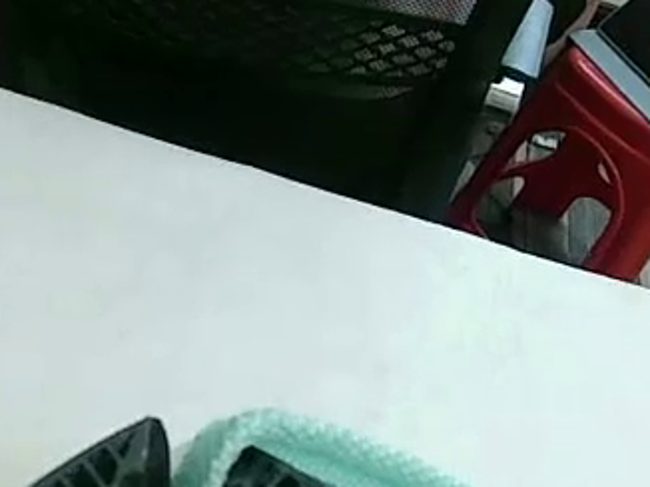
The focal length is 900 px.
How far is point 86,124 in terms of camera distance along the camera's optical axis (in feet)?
1.766

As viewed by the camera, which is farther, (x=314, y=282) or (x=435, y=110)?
(x=435, y=110)

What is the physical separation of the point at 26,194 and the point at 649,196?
1159 mm

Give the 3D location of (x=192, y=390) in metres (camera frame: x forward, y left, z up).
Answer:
(0.426, 0.064, -0.071)

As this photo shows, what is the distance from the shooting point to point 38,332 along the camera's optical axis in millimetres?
421

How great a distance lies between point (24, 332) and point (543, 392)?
0.905ft

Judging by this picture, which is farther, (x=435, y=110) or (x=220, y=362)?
(x=435, y=110)

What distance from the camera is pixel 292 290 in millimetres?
493

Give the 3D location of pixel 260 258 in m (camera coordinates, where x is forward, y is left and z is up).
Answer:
(0.503, 0.036, -0.008)

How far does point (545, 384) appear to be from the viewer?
503 mm

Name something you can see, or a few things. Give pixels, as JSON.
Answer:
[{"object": "red stool", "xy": [605, 160]}]

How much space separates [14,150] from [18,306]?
116mm

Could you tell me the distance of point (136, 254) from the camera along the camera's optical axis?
47.6cm

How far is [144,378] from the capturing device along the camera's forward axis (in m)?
0.421

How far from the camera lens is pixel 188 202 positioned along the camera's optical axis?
517mm

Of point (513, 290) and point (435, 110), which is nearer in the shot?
point (513, 290)

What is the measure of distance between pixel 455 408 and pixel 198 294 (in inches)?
5.76

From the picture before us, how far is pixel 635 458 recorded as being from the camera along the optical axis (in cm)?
48.5
